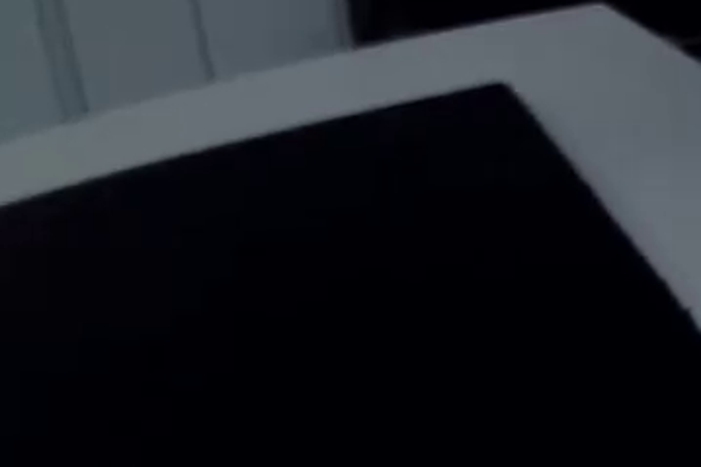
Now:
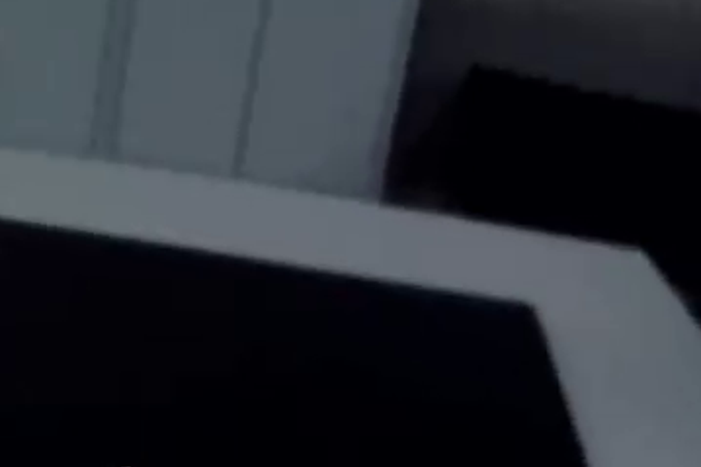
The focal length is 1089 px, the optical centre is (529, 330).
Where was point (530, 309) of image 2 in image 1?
[505, 88]
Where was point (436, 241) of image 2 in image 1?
[398, 62]
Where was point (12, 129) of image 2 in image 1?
out of view
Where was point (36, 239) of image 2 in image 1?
[12, 216]
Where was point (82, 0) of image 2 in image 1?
out of view
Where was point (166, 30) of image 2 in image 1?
out of view
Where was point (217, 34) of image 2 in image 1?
out of view
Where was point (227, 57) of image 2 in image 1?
out of view
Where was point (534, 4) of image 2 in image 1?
out of view
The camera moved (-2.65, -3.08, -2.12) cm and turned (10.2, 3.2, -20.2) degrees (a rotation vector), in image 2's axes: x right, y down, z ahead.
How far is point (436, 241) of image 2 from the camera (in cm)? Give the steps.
In image 1: (398, 62)
Lens distortion: too large to triangulate
Depth ≈ 108.1 cm
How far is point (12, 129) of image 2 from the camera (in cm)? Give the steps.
In image 1: out of view, so can't triangulate
Depth ≈ 316.0 cm
